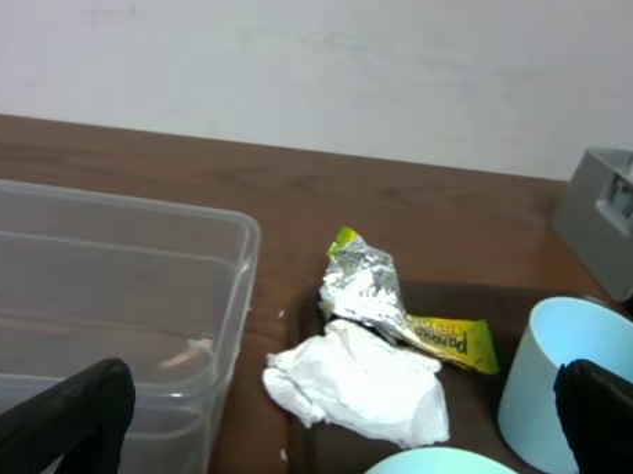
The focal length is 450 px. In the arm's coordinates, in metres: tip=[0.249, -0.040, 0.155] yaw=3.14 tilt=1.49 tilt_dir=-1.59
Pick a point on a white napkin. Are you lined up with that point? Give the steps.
White napkin: at (355, 383)
Where the gripper would land, going straight down: below the image
Offset right in the image ≈ 0.032 m
Offset up in the image ≈ 0.122 m
Image right, in the arm's axes = (cos(yaw), sin(yaw)) = (cos(3.14), sin(3.14)) = (-1.000, 0.002)
Image up, in the arm's axes = (-sin(yaw), cos(yaw)) = (-0.002, -1.000)
Move = offset right × image right + offset up × image up = 0.032 × (-1.000, 0.002) + 0.122 × (-0.002, -1.000) = (-0.032, -0.122) m
Target = tip + move = (0.249, -0.040) + (-0.032, -0.122) = (0.217, -0.162) m
Distance to move = √((-0.032)² + (-0.122)²) = 0.126 m
Lined up (within 0.02 m)? 0.126 ≥ 0.02, so no
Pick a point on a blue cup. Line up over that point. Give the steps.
Blue cup: at (577, 329)
Where the gripper would land, going straight down: below the image
Offset right in the image ≈ 0.161 m
Offset up in the image ≈ 0.139 m
Image right, in the arm's axes = (cos(yaw), sin(yaw)) = (cos(3.14), sin(3.14)) = (-1.000, 0.002)
Image up, in the arm's axes = (-sin(yaw), cos(yaw)) = (-0.002, -1.000)
Move = offset right × image right + offset up × image up = 0.161 × (-1.000, 0.002) + 0.139 × (-0.002, -1.000) = (-0.161, -0.139) m
Target = tip + move = (0.249, -0.040) + (-0.161, -0.139) = (0.088, -0.179) m
Distance to move = √((-0.161)² + (-0.139)²) = 0.213 m
Lined up to begin with (within 0.02 m)? 0.213 ≥ 0.02, so no
